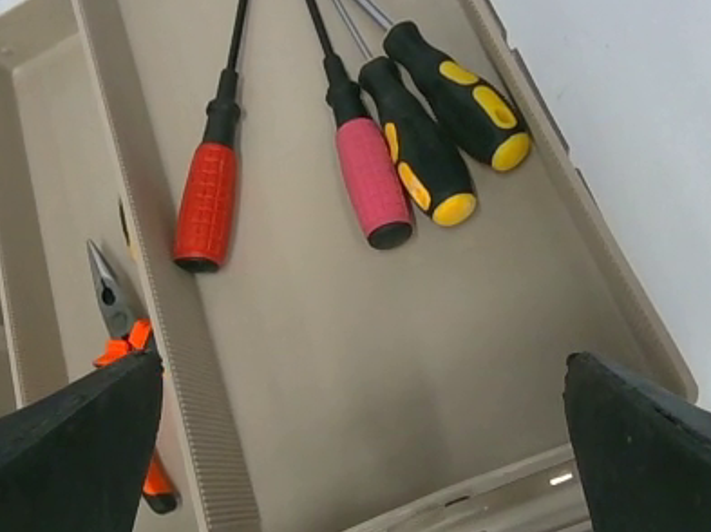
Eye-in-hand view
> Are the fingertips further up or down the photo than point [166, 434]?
up
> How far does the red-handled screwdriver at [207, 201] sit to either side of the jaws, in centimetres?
left 6.7 cm
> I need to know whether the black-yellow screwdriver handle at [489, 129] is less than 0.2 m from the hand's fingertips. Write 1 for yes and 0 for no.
1
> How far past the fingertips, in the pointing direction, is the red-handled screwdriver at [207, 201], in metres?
0.140 m
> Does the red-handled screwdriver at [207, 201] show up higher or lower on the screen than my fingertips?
higher
